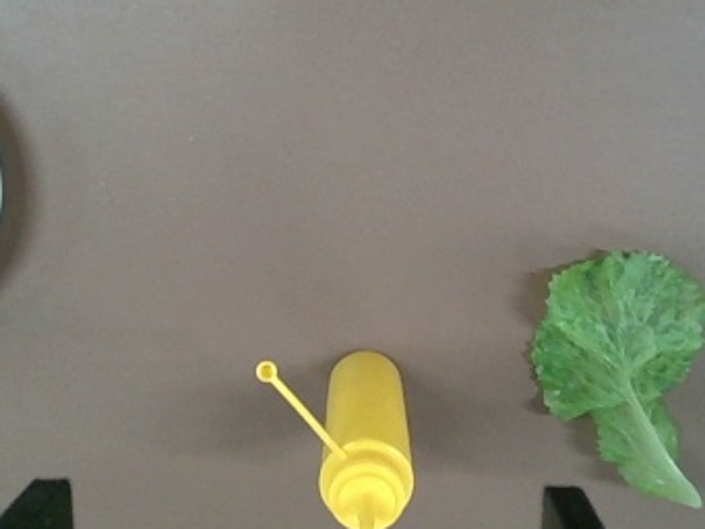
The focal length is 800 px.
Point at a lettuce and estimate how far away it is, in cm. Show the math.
Location: (621, 333)
Edge pixels: (614, 463), (621, 252)
Apparent size = √((621 - 614)² + (463 - 252)²) = 211 px
Actual size ≈ 13.9 cm
Depth = focal length × actual size / apparent size = 800 × 13.9 / 211 = 52.7 cm
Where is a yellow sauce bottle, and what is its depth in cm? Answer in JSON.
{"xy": [369, 478], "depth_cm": 38.7}
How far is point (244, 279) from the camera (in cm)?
52.4
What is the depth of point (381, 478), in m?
0.39
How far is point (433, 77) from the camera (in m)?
0.50
